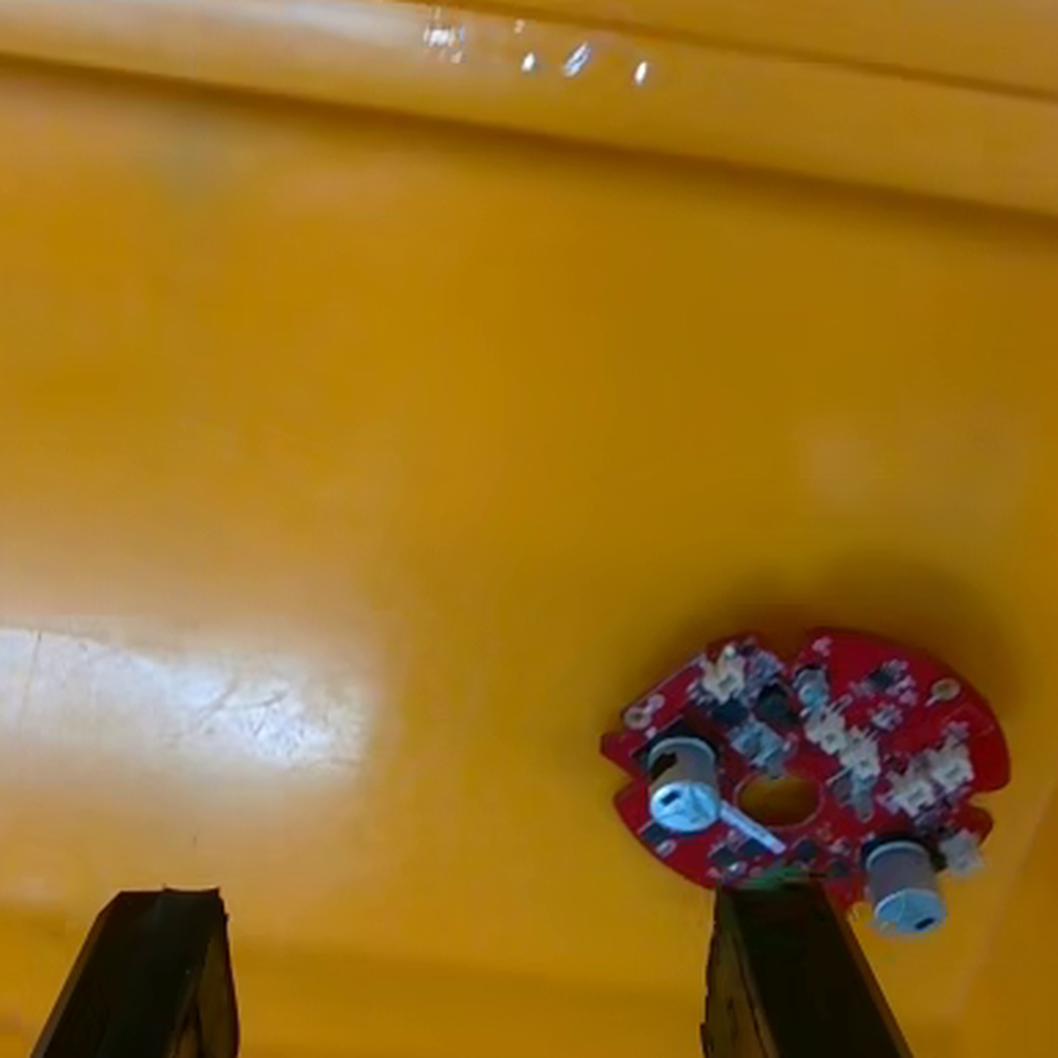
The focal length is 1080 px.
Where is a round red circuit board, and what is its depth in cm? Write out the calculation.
Location: (870, 742)
Edge pixels: (605, 737), (1001, 786)
Size in pixels = √((1001 - 605)² + (786 - 737)²) = 399 px
Actual size ≈ 9.3 cm
Depth = focal length × actual size / size in pixels = 1080 × 9.3 / 399 = 25.2 cm
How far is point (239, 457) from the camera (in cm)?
23.6
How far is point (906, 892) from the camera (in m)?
0.248
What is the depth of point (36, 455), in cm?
23.7
